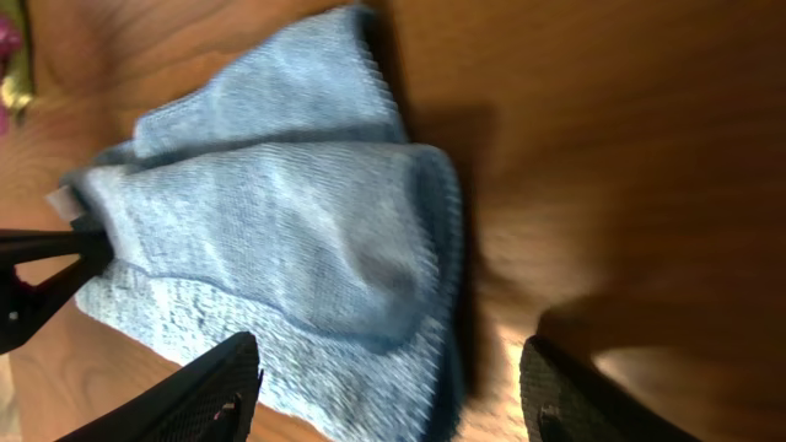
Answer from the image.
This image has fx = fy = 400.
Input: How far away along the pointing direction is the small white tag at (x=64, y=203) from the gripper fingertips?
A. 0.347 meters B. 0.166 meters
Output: B. 0.166 meters
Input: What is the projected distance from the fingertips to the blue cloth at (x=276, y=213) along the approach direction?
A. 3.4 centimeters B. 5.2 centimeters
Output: B. 5.2 centimeters
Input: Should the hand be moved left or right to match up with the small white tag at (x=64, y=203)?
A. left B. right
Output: A. left
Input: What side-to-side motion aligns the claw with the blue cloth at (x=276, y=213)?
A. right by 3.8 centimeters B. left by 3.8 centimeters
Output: B. left by 3.8 centimeters
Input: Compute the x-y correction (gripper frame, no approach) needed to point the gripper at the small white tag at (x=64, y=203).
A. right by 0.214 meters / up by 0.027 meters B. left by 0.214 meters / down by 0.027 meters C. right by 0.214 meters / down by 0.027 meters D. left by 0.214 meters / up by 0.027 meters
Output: B. left by 0.214 meters / down by 0.027 meters
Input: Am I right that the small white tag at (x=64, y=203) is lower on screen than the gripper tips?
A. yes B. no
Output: B. no
